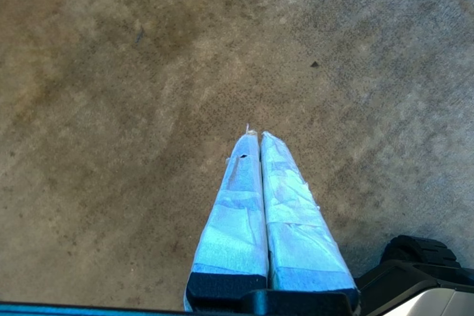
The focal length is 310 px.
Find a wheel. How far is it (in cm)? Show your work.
Position in the image: (421, 250)
Edge pixels: (384, 248), (452, 252)
Apparent size = √((452 − 384)² + (252 − 248)²) = 68 px
Physical size ≈ 10.8 cm
Depth = focal length × physical size ÷ apparent size = 310 × 10.8 ÷ 68 = 49.2 cm
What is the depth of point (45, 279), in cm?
58.0
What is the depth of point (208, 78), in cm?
56.3
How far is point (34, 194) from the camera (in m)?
0.570
